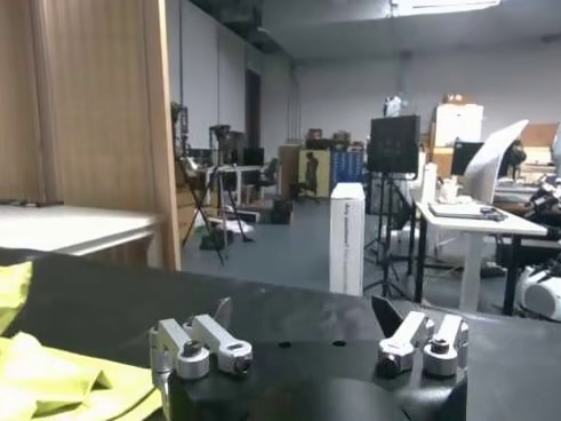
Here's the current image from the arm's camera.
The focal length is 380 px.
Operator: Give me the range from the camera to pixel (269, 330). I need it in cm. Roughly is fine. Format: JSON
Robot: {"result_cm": 51}
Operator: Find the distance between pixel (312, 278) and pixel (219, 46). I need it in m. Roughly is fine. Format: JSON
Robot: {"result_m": 5.69}
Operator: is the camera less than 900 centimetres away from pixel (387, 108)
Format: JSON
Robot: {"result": true}
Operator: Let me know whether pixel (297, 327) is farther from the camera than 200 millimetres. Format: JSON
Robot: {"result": true}
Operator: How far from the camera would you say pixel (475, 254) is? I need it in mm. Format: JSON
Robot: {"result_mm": 1365}
